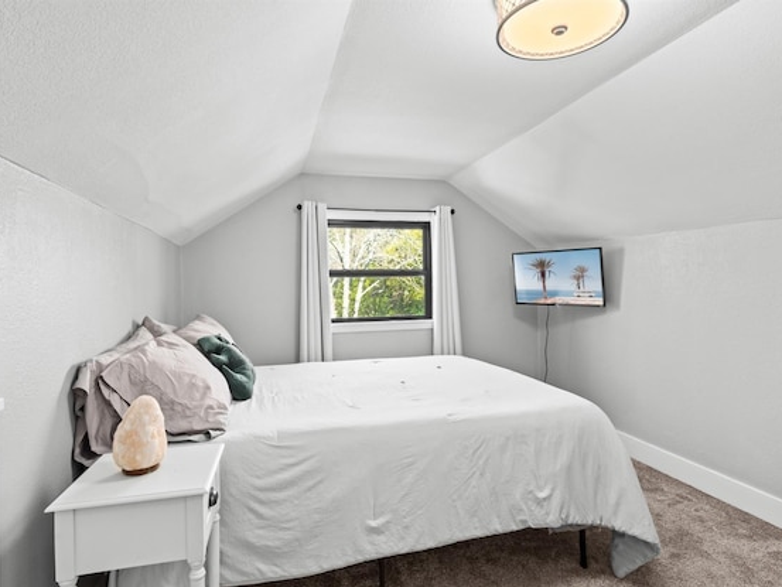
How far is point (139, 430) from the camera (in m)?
1.260
